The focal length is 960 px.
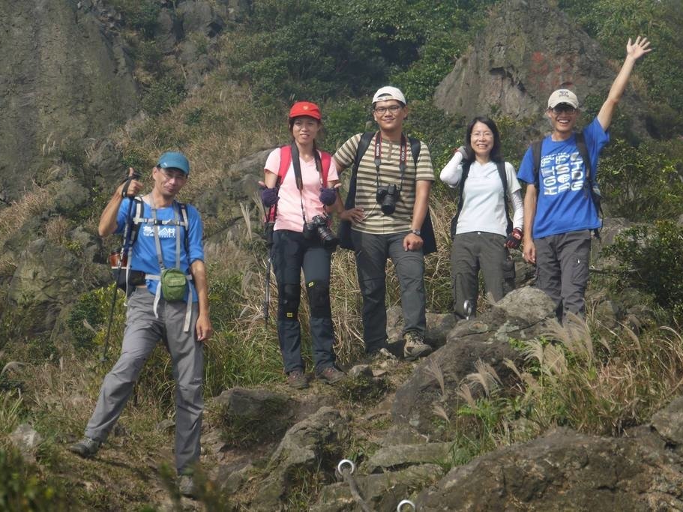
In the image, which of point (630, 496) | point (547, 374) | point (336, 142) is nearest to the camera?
point (630, 496)

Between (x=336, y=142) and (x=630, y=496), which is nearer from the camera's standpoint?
(x=630, y=496)

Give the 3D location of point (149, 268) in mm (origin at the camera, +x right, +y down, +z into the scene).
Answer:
(-1217, 81, 6078)

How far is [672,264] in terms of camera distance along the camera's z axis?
6704mm

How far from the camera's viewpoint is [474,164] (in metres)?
7.77

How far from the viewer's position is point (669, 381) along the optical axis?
5.77m

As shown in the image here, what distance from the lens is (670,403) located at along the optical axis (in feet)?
16.8

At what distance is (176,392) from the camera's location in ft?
19.8

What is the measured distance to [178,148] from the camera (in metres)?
23.0

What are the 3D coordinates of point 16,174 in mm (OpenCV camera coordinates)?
(-8384, -2106, 24725)

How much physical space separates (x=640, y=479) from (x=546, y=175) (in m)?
2.91

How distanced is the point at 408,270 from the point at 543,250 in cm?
112

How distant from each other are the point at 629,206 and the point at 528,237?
5151 mm

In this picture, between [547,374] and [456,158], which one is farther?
[456,158]

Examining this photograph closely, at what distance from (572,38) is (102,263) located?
10601 mm

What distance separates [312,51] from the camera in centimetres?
2460

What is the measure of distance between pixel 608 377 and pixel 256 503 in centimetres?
221

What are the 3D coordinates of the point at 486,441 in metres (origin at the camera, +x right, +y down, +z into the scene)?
(0.86, 1.10, 5.70)

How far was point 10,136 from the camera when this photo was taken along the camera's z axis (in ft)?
83.2

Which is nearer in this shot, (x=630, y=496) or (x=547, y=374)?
(x=630, y=496)

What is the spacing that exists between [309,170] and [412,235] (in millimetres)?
985

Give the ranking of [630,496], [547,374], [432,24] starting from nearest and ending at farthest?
1. [630,496]
2. [547,374]
3. [432,24]

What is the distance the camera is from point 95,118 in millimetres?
25620
